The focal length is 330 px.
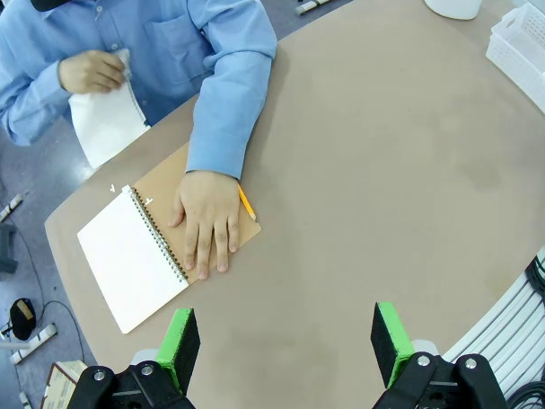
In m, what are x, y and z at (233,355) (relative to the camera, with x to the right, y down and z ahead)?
(-0.055, 0.215, 0.427)

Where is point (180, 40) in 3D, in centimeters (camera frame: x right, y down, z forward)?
(-15.8, -28.2, 49.6)

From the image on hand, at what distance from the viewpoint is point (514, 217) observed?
0.41 meters

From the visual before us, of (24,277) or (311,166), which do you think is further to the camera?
(24,277)

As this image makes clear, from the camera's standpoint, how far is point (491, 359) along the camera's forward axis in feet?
1.51

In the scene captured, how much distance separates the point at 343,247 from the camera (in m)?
0.45

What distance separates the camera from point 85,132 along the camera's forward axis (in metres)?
0.51

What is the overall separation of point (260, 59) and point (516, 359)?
28.64 inches

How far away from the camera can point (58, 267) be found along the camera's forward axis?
0.52 metres

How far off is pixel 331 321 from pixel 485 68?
0.54m

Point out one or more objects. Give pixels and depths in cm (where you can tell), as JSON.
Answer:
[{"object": "open spiral notebook", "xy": [132, 262], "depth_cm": 49.2}, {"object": "orange pencil", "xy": [245, 203], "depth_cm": 48.7}, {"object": "white mesh basket", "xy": [528, 38]}]

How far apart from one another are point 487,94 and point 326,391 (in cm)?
56.4

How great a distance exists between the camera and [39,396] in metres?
1.29

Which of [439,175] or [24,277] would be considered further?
[24,277]

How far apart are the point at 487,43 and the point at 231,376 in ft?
2.55

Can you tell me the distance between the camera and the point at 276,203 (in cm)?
48.5

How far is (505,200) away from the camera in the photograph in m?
0.42
